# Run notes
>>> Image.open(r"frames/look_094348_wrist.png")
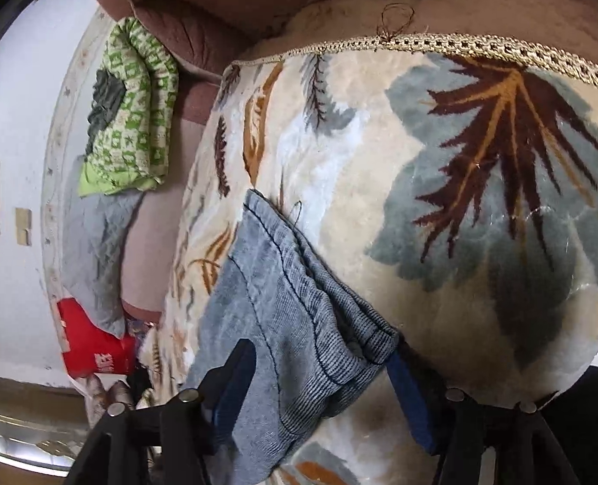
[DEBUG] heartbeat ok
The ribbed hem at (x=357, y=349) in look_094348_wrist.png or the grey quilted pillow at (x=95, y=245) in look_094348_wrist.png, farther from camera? grey quilted pillow
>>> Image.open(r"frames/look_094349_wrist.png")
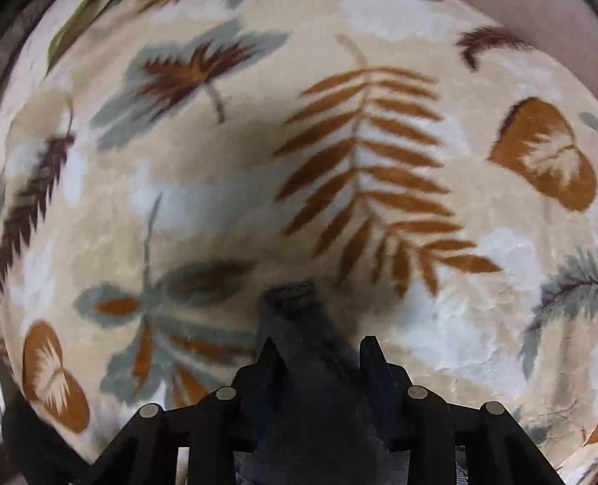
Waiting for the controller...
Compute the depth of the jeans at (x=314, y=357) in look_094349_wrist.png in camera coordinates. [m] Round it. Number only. 0.11
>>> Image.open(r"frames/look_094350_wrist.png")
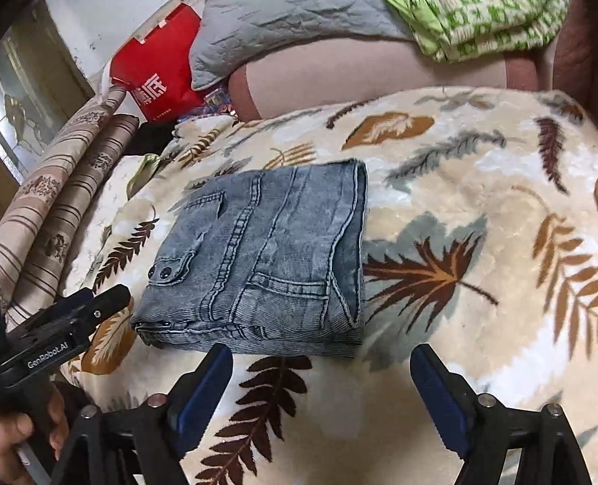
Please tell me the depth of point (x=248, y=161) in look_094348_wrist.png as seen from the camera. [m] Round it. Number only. 0.28
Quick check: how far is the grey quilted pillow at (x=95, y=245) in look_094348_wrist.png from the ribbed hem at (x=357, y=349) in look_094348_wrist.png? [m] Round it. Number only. 0.82
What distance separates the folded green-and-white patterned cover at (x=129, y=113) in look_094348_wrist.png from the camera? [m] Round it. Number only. 0.45
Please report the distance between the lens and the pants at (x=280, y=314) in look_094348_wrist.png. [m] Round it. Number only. 0.15
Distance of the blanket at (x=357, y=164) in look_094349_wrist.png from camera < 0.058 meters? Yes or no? no
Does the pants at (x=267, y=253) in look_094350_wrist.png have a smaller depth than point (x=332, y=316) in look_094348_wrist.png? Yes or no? no
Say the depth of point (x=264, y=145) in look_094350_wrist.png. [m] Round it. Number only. 0.47
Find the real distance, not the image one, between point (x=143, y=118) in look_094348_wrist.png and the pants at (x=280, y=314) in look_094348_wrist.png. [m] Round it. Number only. 0.57
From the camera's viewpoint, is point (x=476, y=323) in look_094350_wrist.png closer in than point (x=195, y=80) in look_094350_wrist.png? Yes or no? yes
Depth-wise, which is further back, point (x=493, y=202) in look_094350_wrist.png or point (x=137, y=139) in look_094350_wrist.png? point (x=137, y=139) in look_094350_wrist.png
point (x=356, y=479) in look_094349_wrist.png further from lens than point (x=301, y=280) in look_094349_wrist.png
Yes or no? no
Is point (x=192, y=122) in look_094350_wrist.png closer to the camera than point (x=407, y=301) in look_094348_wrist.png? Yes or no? no
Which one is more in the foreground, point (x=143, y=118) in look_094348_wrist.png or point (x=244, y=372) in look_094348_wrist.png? point (x=244, y=372) in look_094348_wrist.png
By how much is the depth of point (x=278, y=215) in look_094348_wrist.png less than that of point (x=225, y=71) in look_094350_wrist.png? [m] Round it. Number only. 0.43
